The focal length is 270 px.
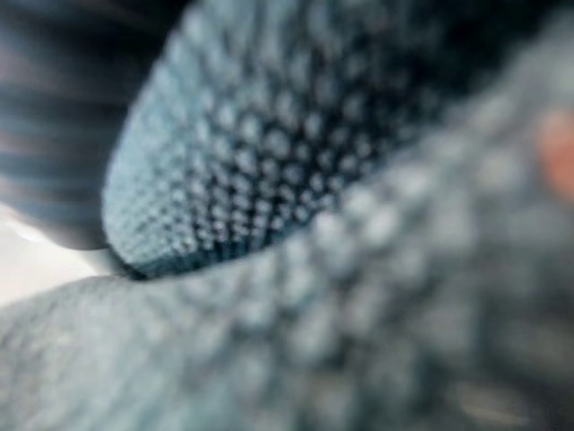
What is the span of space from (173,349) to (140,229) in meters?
0.049

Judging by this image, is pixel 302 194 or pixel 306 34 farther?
pixel 302 194

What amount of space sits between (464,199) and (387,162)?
21mm

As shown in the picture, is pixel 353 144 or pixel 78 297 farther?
pixel 78 297

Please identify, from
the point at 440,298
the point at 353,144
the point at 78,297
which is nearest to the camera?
the point at 440,298

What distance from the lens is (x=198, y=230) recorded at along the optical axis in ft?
0.269

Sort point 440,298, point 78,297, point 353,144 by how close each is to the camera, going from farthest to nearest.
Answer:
point 78,297 > point 353,144 > point 440,298

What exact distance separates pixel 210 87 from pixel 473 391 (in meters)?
0.063

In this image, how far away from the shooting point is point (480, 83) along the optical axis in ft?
0.147

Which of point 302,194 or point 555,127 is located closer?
point 555,127

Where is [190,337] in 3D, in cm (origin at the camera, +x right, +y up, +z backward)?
(-1.5, -1.8, -4.6)

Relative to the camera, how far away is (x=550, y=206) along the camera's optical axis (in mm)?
45

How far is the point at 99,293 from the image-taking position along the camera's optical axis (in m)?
0.087

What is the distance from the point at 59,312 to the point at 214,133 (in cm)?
7.3

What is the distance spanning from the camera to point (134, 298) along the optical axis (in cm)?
7.2

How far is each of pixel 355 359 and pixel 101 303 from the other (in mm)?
78

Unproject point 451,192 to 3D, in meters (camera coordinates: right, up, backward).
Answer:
(0.027, 0.005, -0.043)

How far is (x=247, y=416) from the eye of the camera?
0.034 metres

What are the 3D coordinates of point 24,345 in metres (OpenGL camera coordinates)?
(-0.084, -0.039, -0.088)

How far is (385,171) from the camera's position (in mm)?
58

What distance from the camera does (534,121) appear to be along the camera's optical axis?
4.0cm

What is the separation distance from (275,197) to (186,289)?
1.19 inches

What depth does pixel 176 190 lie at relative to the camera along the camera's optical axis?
7.1 centimetres
